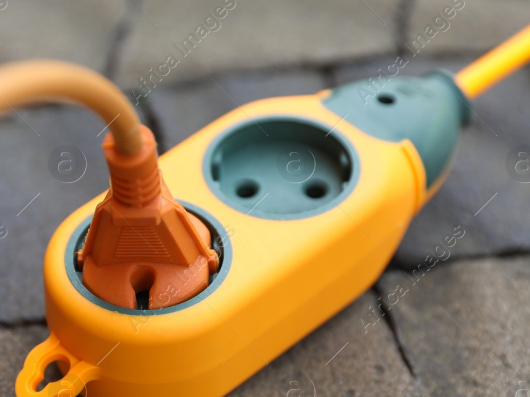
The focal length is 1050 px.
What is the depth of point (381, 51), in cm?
45.5
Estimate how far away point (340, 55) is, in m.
0.45
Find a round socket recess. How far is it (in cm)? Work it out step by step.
Location: (280, 167)
Edges: (204, 165), (357, 169)
Apparent size = √((357 - 204)² + (169 - 165)²) = 153 px
True size ≈ 5.0 cm
Distance from the camera = focal length × true size / apparent size = 1050 × 5.0 / 153 = 34.3 cm
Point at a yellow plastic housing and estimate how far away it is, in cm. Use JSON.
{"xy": [244, 299], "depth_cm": 30.9}
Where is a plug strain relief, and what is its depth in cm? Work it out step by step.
Location: (134, 171)
Edges: (139, 206), (140, 124)
Apparent size = √((140 - 139)² + (206 - 124)²) = 82 px
True size ≈ 2.2 cm
Distance from the camera = focal length × true size / apparent size = 1050 × 2.2 / 82 = 28.2 cm
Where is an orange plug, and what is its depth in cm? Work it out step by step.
Location: (144, 236)
Edges: (111, 133), (159, 307)
Apparent size = √((159 - 111)² + (307 - 133)²) = 180 px
True size ≈ 5.2 cm
Distance from the camera = focal length × true size / apparent size = 1050 × 5.2 / 180 = 30.3 cm
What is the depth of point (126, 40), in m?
0.46
